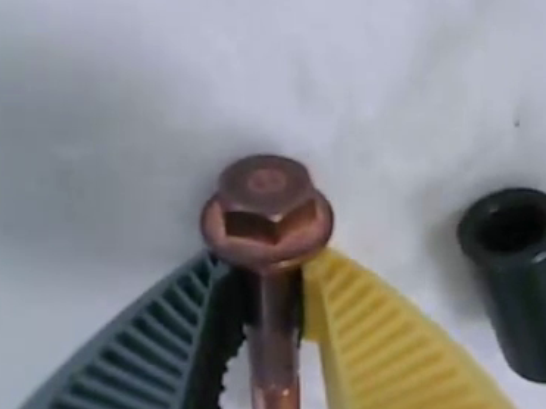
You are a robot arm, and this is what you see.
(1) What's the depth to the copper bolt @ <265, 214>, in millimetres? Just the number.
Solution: 103
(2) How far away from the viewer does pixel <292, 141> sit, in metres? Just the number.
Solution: 0.114
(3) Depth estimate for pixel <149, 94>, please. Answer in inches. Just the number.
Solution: 4.3
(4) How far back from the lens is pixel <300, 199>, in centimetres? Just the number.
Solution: 10.5
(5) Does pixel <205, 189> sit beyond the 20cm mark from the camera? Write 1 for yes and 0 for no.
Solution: 0
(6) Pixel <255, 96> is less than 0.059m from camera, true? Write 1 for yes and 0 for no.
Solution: 0
